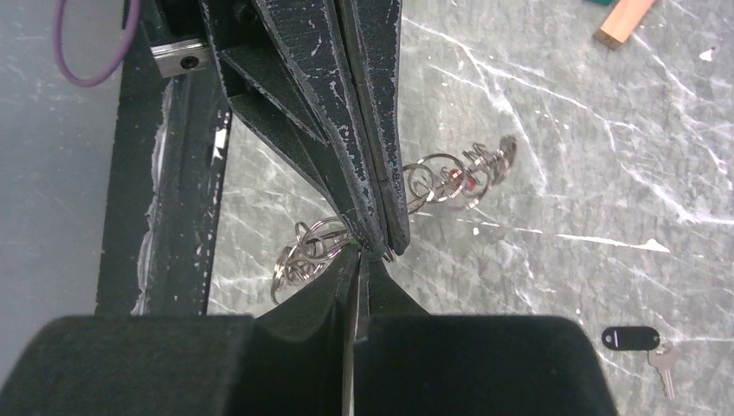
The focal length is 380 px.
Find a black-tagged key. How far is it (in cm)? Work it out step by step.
Location: (622, 338)
Endpoints: (602, 338), (659, 338)
Size in pixels = 659 - 602 = 57 px
Actual size ≈ 5.0 cm
Distance from the camera = focal length * actual size / size in pixels = 380 * 5.0 / 57 = 33.3 cm
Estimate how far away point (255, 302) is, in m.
0.38
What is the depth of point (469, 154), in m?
0.36
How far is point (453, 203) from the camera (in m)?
0.36
